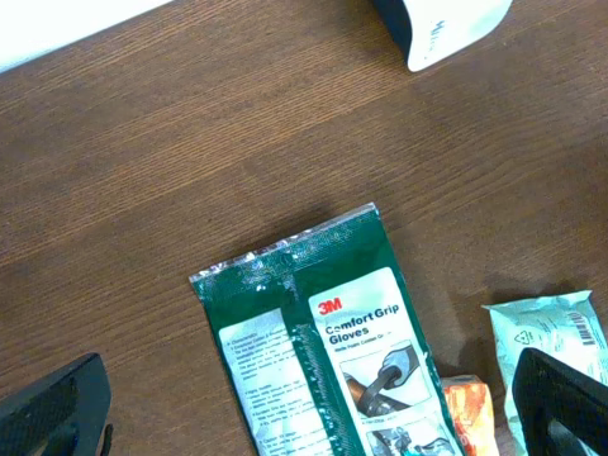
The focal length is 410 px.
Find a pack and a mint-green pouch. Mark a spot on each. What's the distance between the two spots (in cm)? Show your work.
Pack: at (326, 354), depth ≈ 27.1 cm
Mint-green pouch: at (550, 323), depth ≈ 27.5 cm
Difference across the image ≈ 15.2 cm
Depth difference = 27.5 - 27.1 = 0.4 cm
Distance = √(difference across the image² + depth difference²) = √(15.2² + 0.4²) = 15.2 cm
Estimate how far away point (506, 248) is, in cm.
30.8
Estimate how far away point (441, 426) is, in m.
0.259
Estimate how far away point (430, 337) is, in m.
0.299
